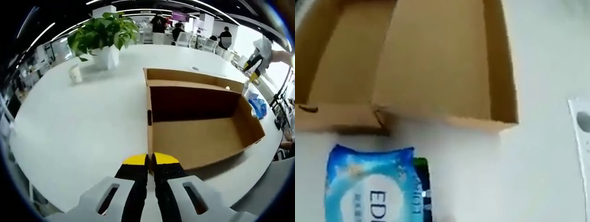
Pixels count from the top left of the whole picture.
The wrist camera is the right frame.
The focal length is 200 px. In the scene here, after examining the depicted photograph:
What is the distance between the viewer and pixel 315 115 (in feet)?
0.654

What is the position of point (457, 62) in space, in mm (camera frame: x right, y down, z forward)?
(19, -64, 263)

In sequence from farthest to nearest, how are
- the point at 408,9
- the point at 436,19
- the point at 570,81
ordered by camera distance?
the point at 570,81, the point at 436,19, the point at 408,9

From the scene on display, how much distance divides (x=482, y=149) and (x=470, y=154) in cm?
1.7

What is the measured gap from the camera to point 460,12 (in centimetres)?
29.8

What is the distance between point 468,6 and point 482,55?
0.103 metres

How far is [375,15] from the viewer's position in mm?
346

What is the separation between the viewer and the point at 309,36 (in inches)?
9.93

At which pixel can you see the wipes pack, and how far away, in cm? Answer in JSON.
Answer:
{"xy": [369, 212], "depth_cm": 19.1}

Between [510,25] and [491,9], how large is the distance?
59 mm

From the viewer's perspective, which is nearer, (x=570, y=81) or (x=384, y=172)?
(x=384, y=172)

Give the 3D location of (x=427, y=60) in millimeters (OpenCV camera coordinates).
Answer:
(-18, -59, 235)

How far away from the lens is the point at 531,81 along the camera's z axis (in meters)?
0.307

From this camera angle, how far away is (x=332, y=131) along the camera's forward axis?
25.8 centimetres

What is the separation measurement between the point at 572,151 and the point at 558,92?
10.3 cm

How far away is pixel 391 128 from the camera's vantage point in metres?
0.264

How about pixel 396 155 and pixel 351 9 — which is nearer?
pixel 396 155

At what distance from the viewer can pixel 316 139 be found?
0.255m
